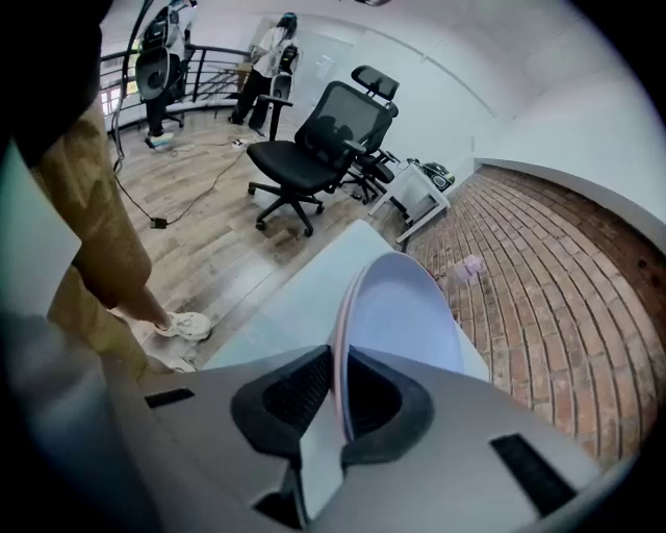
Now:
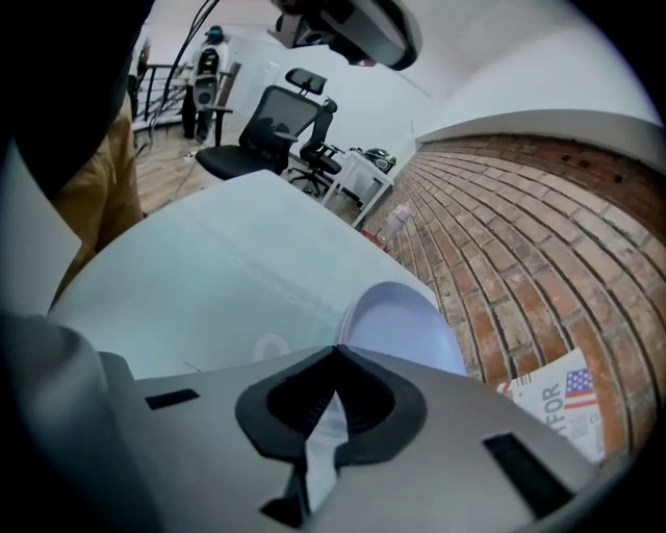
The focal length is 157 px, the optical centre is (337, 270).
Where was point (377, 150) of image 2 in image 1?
[435, 165]
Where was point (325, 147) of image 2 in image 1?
[381, 153]
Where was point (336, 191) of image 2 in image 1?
[385, 200]
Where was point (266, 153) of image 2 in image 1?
[323, 155]
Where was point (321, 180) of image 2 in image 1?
[371, 187]
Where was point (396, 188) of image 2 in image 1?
[452, 212]
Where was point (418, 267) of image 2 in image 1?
[476, 329]
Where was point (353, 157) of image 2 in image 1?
[409, 169]
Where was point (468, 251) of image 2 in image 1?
[530, 335]
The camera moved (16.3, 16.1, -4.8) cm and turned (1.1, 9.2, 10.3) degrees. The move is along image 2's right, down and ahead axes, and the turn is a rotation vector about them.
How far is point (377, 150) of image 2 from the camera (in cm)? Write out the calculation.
Match in image 1: (435, 165)
Lens distortion: too large to triangulate
Depth ≈ 166.8 cm
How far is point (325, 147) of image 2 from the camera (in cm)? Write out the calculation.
Match in image 1: (381, 153)
Lens distortion: too large to triangulate
Depth ≈ 156.6 cm
